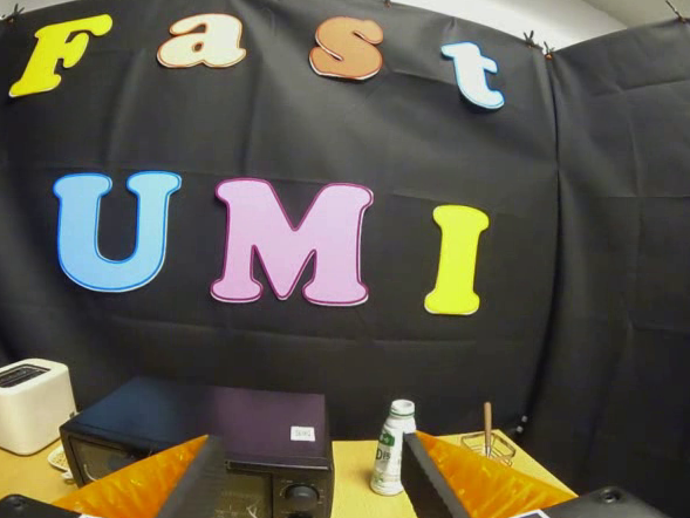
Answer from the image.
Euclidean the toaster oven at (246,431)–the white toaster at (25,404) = 43.3 centimetres
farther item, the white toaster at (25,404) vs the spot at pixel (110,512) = the white toaster at (25,404)
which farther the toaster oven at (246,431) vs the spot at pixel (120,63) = the spot at pixel (120,63)
